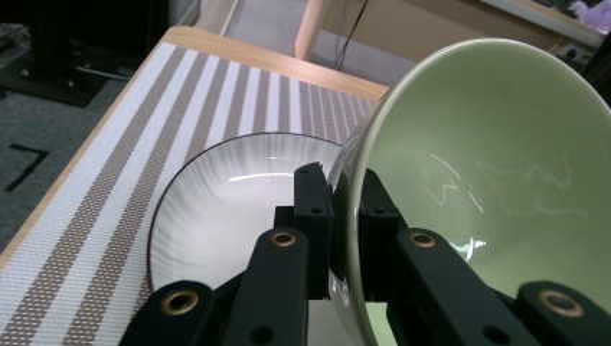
the point at x=177, y=33 camera depth: 0.346 metres
the white plate located at x=216, y=209 camera range: 0.192 metres
depth of the point at x=35, y=97: 1.058 metres
the point at x=127, y=172 camera depth: 0.201 metres
lens-to-point at x=19, y=218 distance: 0.778 metres
distance the point at x=9, y=108 to the point at x=251, y=28: 1.424 metres
the point at x=251, y=28-the point at x=9, y=108 closer to camera: the point at x=9, y=108
the white plate located at x=216, y=209 to the point at x=35, y=97 dist: 1.257 metres
